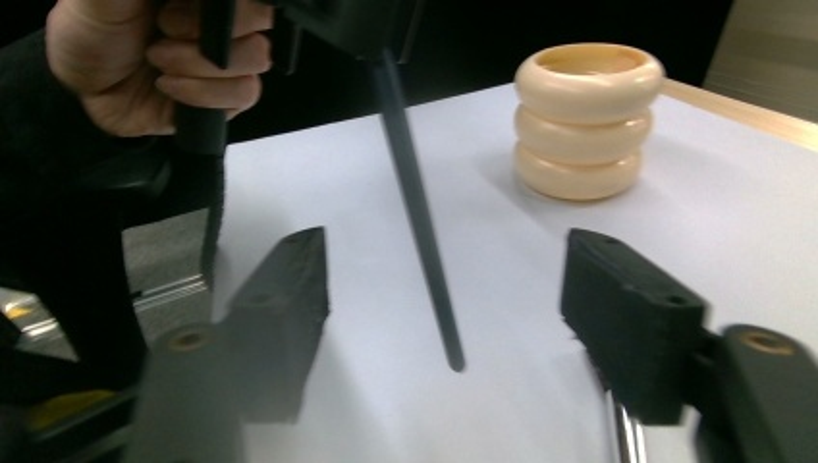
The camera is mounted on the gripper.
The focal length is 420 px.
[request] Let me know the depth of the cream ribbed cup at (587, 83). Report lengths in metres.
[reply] 0.277
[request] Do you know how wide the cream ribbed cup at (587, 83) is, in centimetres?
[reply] 9.6
